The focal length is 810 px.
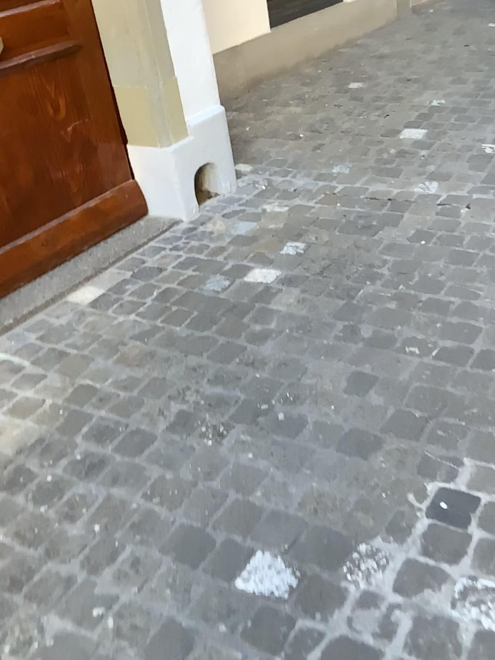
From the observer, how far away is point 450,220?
112 inches

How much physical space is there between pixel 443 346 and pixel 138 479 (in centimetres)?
89

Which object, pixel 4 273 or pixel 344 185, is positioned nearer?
pixel 4 273

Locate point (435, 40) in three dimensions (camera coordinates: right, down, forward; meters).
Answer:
(1.15, -1.77, 4.86)

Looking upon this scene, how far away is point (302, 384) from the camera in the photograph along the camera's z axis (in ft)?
7.12

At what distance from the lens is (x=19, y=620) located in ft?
5.37

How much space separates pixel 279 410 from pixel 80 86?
153cm

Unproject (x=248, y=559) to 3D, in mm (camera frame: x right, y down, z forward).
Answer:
(3, 465, 1670)

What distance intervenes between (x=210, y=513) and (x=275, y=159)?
2172 mm

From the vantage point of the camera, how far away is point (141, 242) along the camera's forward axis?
3063 mm

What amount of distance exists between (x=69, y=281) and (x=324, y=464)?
1.36 metres

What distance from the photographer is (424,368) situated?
2.14m

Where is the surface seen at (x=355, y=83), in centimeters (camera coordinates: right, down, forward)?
(59, -135, 436)

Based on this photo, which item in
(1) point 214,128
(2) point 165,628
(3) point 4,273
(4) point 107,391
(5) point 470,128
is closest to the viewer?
(2) point 165,628

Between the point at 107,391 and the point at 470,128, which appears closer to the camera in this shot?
the point at 107,391

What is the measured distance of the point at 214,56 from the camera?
4419mm

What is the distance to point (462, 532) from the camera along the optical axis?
5.39ft

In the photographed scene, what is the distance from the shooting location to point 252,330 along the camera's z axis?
7.96 feet

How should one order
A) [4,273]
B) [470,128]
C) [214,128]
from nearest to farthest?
[4,273] < [214,128] < [470,128]

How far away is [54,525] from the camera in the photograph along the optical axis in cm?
185

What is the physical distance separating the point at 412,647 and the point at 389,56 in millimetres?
3954

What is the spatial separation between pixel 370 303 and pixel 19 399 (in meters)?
1.06
